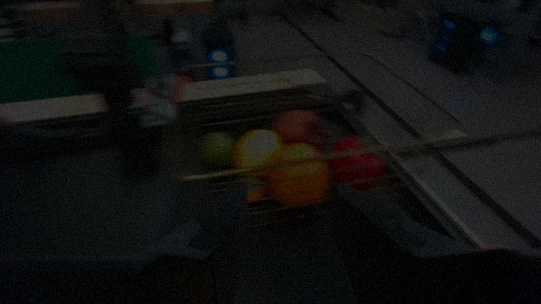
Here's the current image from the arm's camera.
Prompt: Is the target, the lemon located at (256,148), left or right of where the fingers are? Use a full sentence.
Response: For alignment with the lemon located at (256,148), the direction of travel is left.

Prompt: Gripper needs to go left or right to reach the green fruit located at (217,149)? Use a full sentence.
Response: The green fruit located at (217,149) lies to the gripper's left.

